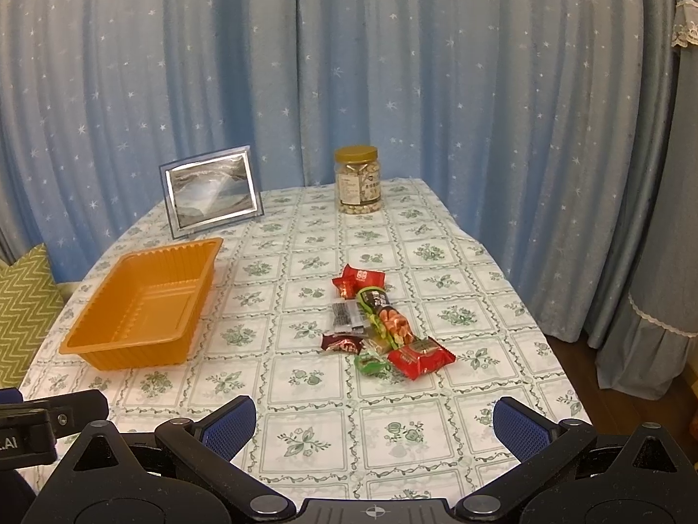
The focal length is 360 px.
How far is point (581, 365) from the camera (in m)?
1.388
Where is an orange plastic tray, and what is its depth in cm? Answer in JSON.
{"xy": [142, 315], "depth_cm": 50.8}
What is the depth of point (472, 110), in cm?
93.7
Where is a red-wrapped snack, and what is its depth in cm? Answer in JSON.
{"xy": [423, 356], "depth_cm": 38.7}
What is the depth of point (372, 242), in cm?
65.9
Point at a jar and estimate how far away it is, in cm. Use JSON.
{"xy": [357, 170], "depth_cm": 71.9}
